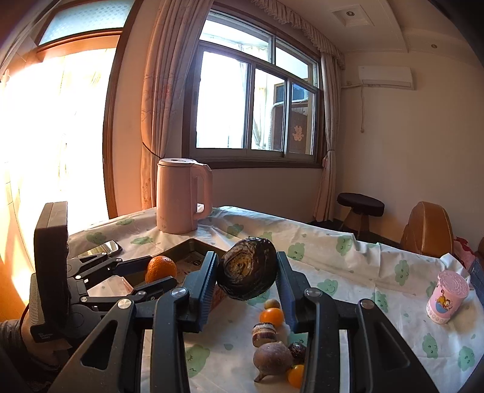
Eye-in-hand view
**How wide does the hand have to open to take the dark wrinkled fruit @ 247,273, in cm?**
4.0 cm

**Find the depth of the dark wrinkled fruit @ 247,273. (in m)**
0.098 m

